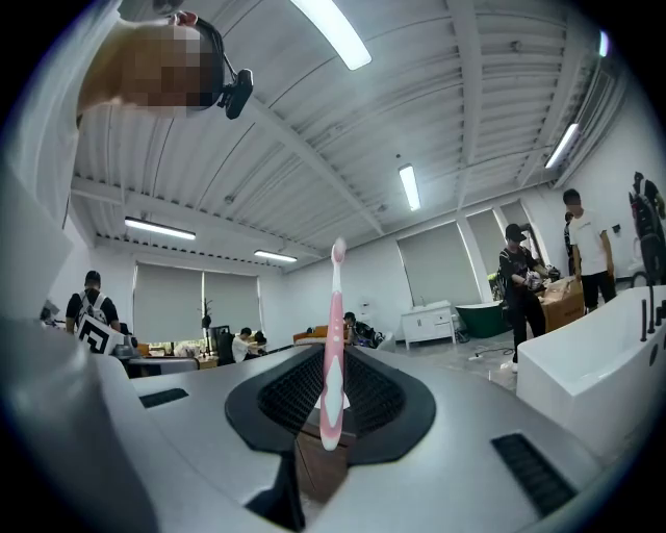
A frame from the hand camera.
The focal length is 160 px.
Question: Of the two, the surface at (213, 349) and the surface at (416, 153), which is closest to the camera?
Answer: surface at (416, 153)

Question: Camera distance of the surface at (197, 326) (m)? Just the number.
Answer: 3.09

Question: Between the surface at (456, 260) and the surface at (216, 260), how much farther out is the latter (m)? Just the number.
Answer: 0.73

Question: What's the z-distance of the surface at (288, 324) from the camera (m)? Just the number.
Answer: 5.23

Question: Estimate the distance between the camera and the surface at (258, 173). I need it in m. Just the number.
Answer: 1.71

